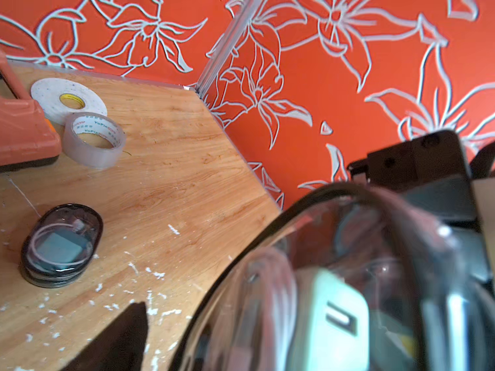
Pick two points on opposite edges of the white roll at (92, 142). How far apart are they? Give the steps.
Real size ~ 10.1 cm
Edge pixels: (87, 165), (99, 114)
Size in pixels = sqrt((99 - 87)**2 + (165 - 114)**2) = 52 px
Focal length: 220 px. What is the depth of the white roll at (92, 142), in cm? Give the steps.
Distance from the camera = focal length * real size / size in pixels = 220 * 10.1 / 52 = 42.7 cm
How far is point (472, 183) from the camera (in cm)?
10.8
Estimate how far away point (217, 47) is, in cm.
78.4
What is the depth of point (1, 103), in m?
0.32
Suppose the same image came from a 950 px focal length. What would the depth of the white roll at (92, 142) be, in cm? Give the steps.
Distance from the camera = focal length * real size / size in pixels = 950 * 10.1 / 52 = 184.5 cm
